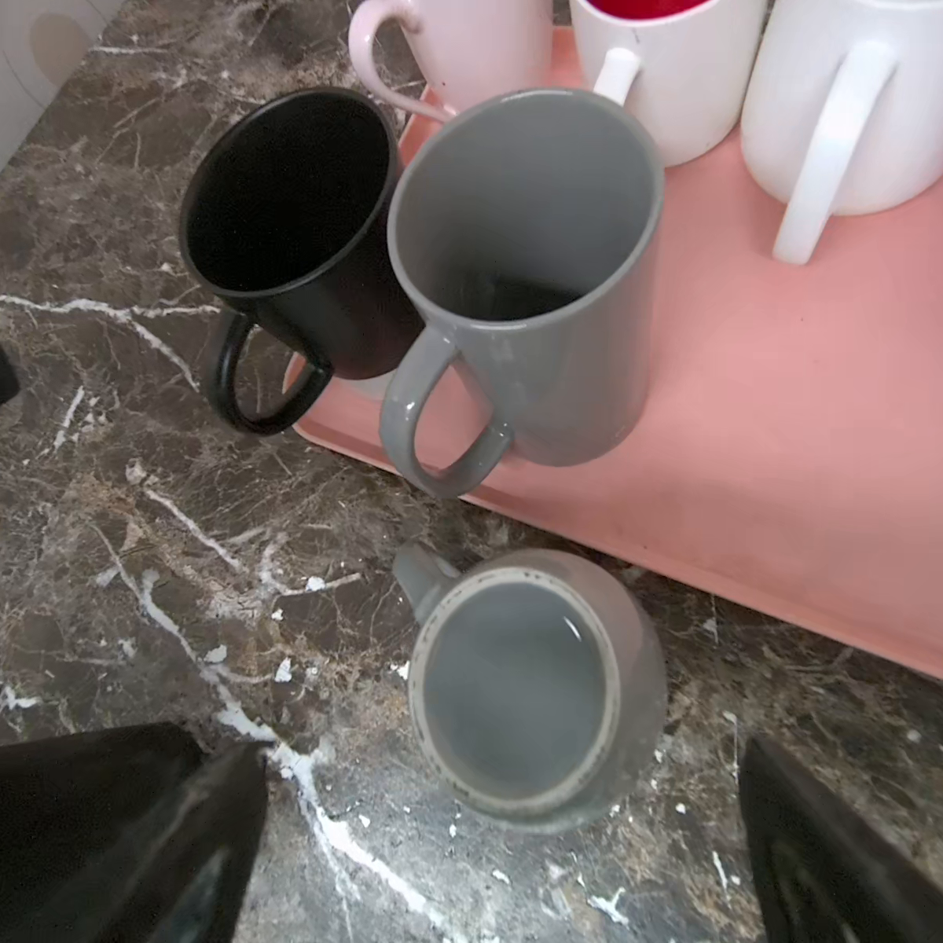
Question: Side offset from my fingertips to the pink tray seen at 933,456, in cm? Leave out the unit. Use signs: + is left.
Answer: -17.4

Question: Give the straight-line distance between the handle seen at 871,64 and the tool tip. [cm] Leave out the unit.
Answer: 23.7

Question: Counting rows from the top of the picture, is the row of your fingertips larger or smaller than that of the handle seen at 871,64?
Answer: larger

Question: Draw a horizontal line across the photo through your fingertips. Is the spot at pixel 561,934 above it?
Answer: no

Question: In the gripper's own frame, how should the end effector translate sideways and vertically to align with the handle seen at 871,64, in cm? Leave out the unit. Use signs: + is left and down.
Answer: -12.9, -12.2

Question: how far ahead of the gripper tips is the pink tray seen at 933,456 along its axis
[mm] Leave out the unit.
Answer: 125

